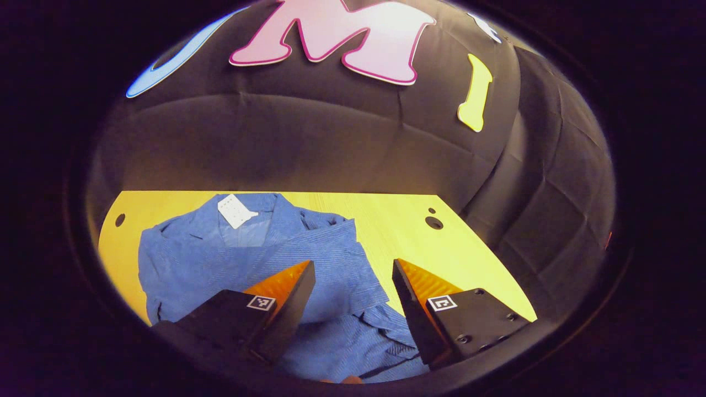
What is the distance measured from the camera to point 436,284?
10.0cm

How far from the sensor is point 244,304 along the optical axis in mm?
65

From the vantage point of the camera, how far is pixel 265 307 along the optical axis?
0.067 metres

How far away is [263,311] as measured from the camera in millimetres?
62

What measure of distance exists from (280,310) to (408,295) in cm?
8.1

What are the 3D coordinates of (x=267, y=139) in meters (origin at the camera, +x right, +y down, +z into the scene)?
(-0.156, -0.132, 0.277)

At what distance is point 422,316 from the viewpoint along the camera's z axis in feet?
0.237

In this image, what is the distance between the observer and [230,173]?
0.308 meters

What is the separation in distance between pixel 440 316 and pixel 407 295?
0.042 meters

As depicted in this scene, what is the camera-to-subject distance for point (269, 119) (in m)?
0.255

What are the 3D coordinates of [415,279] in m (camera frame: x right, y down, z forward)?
(0.045, 0.063, 0.112)

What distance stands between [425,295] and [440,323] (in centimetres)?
3.4

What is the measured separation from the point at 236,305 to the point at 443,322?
0.104 m

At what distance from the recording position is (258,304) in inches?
2.70

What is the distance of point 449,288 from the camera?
3.61 inches

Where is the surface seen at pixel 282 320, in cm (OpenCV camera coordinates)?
(-3.7, 7.0, 6.8)
